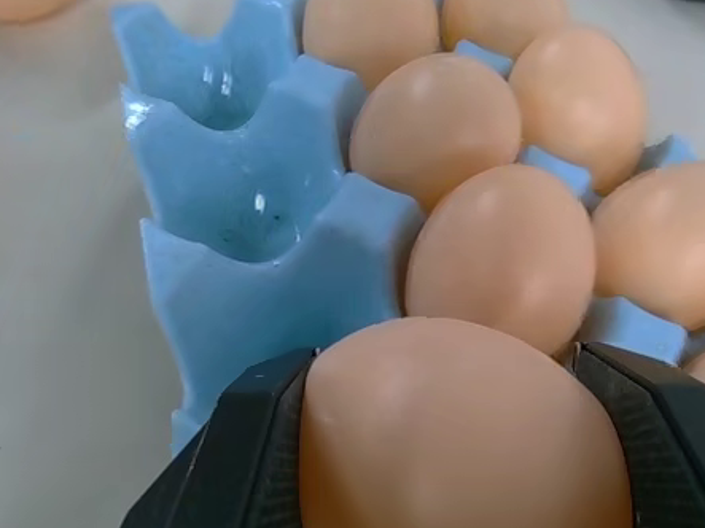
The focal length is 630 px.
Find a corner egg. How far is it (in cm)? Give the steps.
Position in the image: (502, 260)
Edges: (423, 227), (593, 275)
Apparent size = √((593 - 423)² + (275 - 227)²) = 177 px
Real size ≈ 3.7 cm
Depth = focal length × real size / apparent size = 630 × 3.7 / 177 = 13.2 cm
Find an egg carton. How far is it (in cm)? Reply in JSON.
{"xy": [264, 129], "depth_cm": 16.2}
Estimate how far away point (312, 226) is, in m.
0.137
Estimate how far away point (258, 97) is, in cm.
18.3
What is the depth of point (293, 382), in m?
0.084
